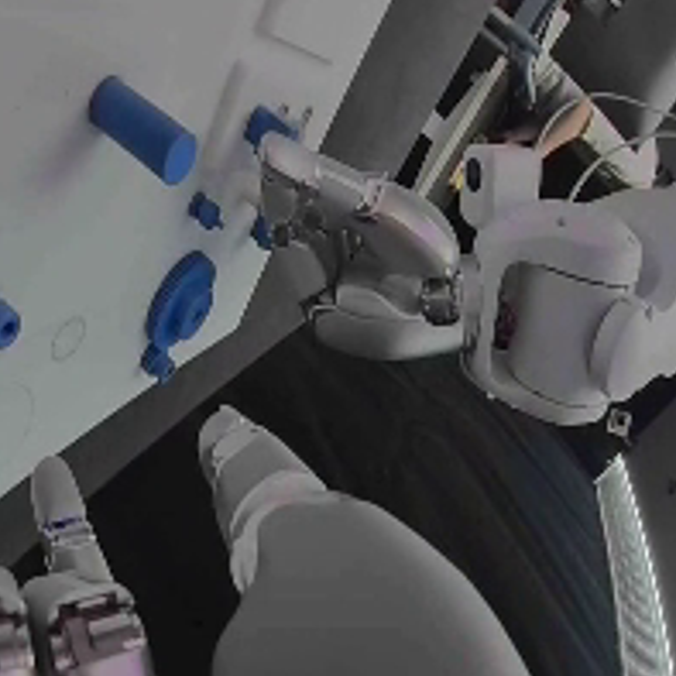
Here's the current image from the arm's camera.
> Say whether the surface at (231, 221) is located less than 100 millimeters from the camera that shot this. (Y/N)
N.
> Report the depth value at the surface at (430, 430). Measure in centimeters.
The surface at (430, 430) sits about 145.5 centimeters away.
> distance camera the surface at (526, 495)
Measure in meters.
The depth is 1.654 meters.
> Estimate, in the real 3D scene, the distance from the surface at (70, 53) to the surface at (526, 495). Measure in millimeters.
1794 millimeters or so.
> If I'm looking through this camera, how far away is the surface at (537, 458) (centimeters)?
198.3 centimeters.
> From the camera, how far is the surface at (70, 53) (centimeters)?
Its depth is about 12.4 centimeters.
